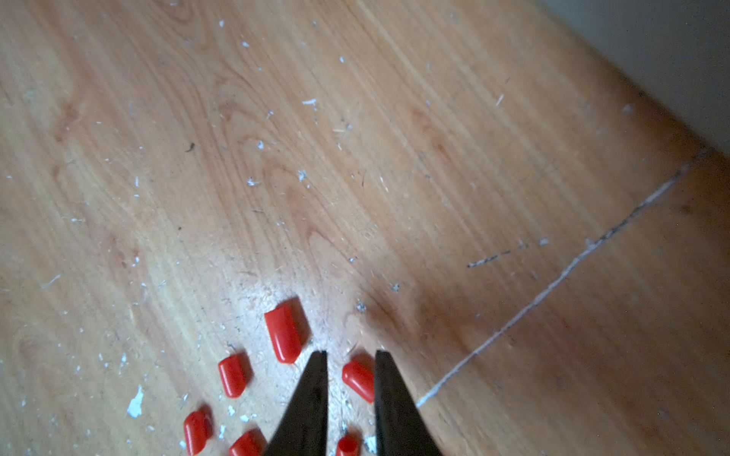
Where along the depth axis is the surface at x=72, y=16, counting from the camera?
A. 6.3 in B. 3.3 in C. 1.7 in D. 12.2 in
A
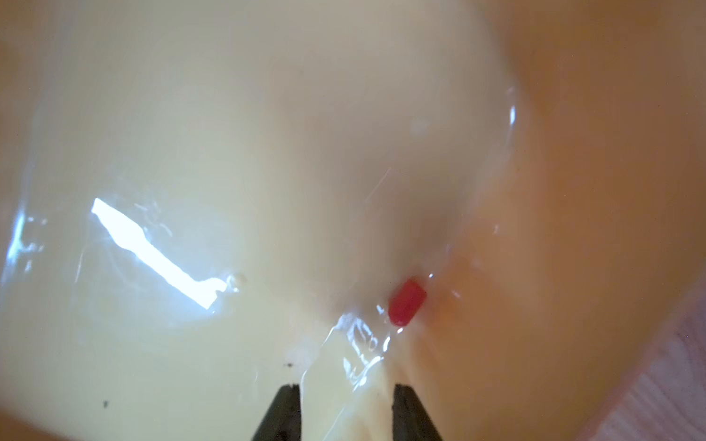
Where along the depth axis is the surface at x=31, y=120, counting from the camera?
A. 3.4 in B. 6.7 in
A
